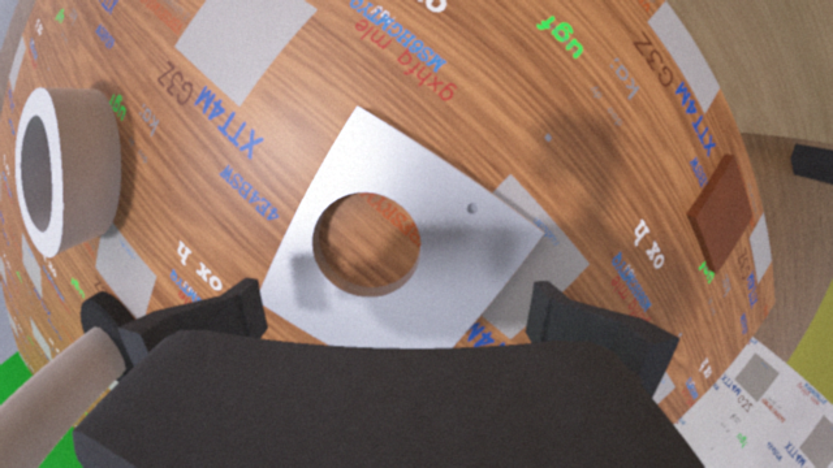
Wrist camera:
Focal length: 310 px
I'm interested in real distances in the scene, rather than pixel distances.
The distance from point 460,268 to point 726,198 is 18.0 cm.
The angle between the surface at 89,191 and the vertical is 0°.
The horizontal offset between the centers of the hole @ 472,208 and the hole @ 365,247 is 4.8 cm.
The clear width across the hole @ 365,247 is 4.8 cm.
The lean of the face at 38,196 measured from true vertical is 0°.
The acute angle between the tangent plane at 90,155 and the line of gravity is 0°.
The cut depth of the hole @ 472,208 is 0.6 cm.
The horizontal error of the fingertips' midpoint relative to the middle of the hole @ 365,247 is 2.1 cm.
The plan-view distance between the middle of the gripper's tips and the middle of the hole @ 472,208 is 4.5 cm.
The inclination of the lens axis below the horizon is 74°.
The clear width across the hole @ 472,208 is 0.5 cm.
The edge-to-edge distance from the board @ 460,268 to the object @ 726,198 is 10.5 cm.
